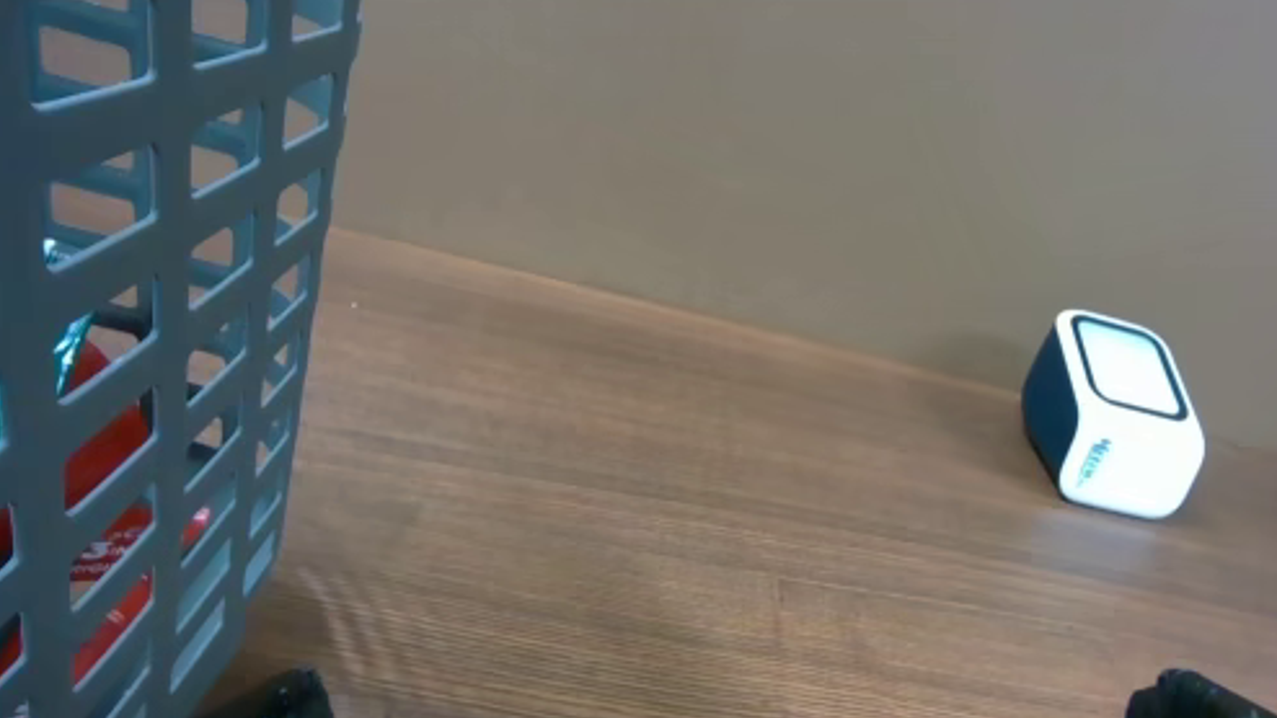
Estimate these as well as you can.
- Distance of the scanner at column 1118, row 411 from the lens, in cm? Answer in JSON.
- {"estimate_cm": 51.8}
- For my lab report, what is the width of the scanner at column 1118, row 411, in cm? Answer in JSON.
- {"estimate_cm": 12.2}
